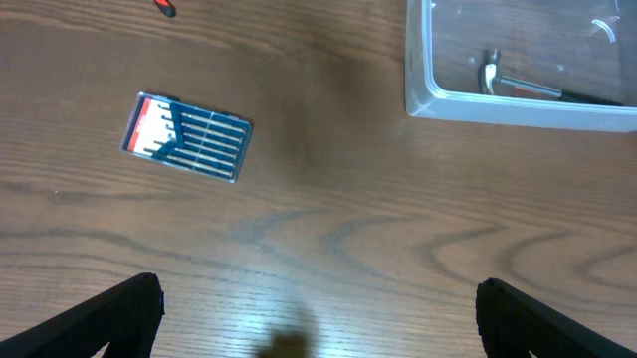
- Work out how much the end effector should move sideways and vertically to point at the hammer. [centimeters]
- 21.0 cm to the right; 1.3 cm up
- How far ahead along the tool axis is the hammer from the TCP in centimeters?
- 33.9 cm
